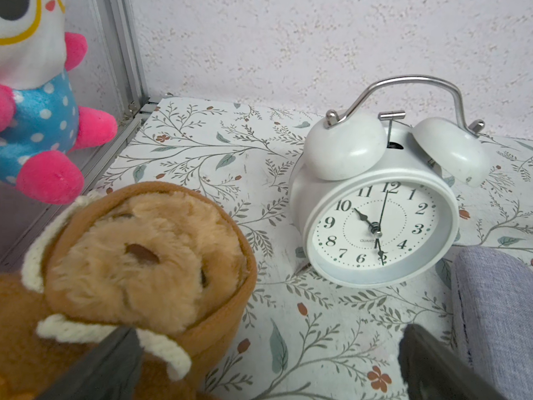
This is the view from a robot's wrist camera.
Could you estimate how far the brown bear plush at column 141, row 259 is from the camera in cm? 12.9 cm
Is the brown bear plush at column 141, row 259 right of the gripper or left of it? Left
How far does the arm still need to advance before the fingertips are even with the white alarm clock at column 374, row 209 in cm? 9.2 cm
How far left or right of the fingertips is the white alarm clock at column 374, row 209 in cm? Right 6.4 cm
